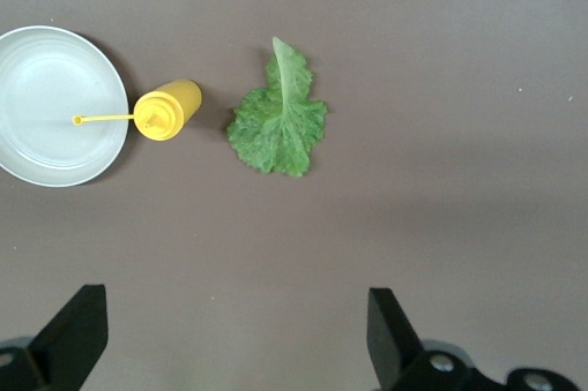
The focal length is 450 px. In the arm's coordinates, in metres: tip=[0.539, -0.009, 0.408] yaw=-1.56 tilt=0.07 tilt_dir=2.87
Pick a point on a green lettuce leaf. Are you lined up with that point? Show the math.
Green lettuce leaf: pixel (274, 133)
Going straight down, the gripper lands at: (265, 126)
Offset right in the picture ≈ 0.011 m
Offset up in the picture ≈ -0.009 m
Picture right, in the arm's axes = (cos(yaw), sin(yaw)) = (cos(-1.56), sin(-1.56)) = (0.011, -1.000)
Picture up, in the arm's axes = (-sin(yaw), cos(yaw)) = (1.000, 0.011)
Move = offset right × picture right + offset up × picture up = 0.011 × (0.011, -1.000) + (-0.009) × (1.000, 0.011) = (-0.009, -0.011) m
Target = tip + move = (0.539, -0.009) + (-0.009, -0.011) = (0.530, -0.020) m
Length of the move = √((-0.009)² + (-0.011)²) = 0.014 m
Lined up (within 0.02 m)? 0.014 < 0.02, so yes
